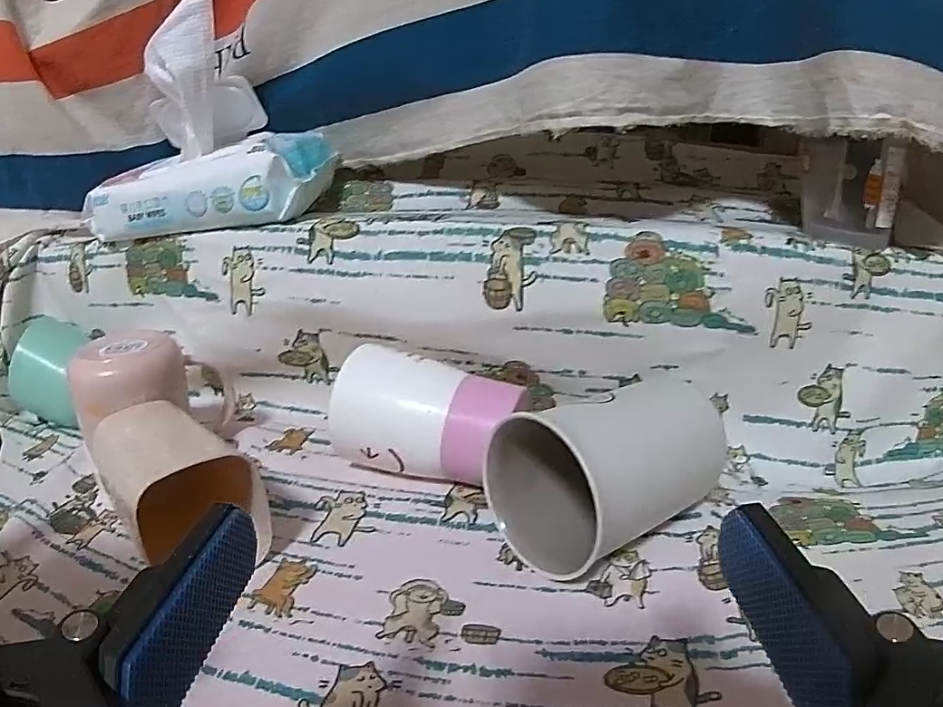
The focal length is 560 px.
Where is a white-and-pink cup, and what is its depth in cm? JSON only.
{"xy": [425, 413], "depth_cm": 31.2}
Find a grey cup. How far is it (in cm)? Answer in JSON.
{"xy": [597, 467], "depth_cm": 22.4}
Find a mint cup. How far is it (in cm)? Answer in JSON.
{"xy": [45, 363], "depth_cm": 36.8}
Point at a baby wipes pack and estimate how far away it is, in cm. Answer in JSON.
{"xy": [208, 190], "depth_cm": 37.0}
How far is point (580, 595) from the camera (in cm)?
24.1
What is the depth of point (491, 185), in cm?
46.4
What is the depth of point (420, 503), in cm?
31.8
